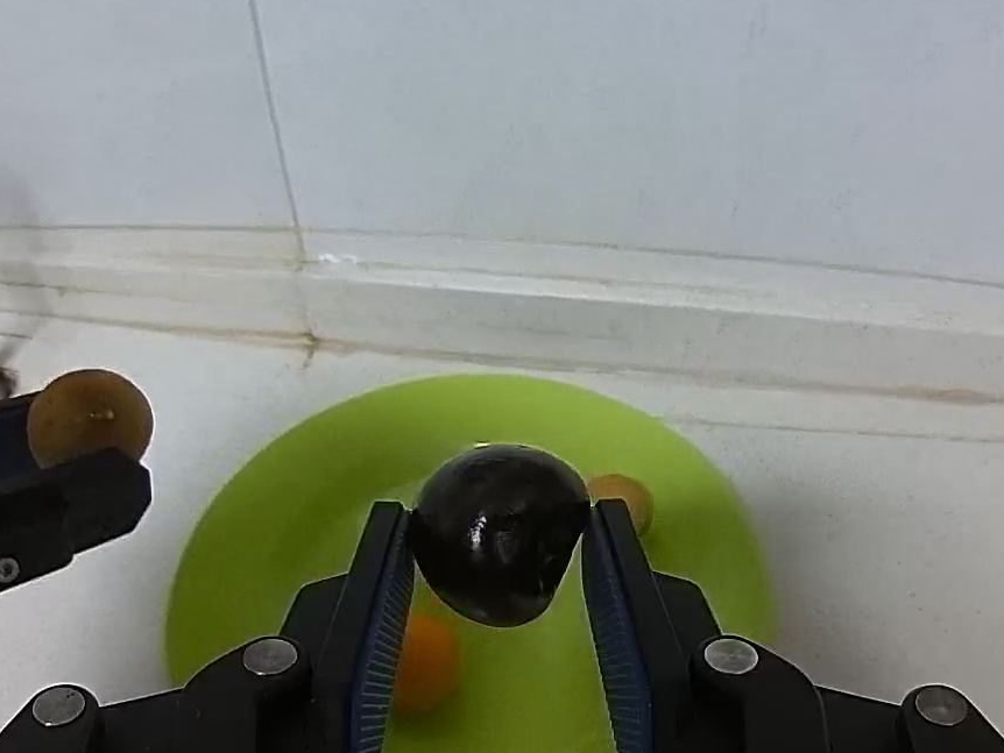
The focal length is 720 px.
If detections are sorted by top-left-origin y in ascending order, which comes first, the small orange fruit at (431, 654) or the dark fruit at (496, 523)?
the dark fruit

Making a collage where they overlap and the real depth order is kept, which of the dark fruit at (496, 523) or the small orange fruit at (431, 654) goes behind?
the small orange fruit

